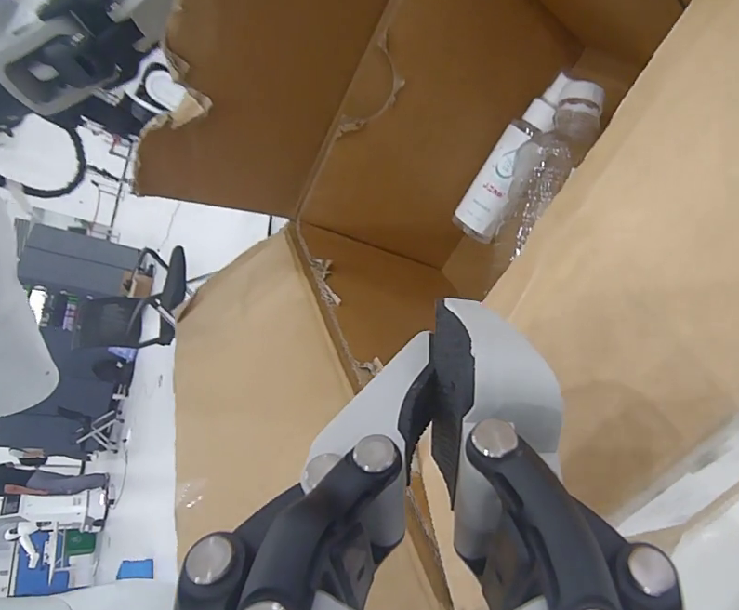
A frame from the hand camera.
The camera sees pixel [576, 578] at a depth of 57 millimeters.
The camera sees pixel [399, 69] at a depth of 309 millimeters.
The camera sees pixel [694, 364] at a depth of 96 millimeters.
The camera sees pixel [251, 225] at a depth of 2937 millimeters.
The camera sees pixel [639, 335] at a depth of 113 millimeters.
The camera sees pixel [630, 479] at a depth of 101 millimeters.
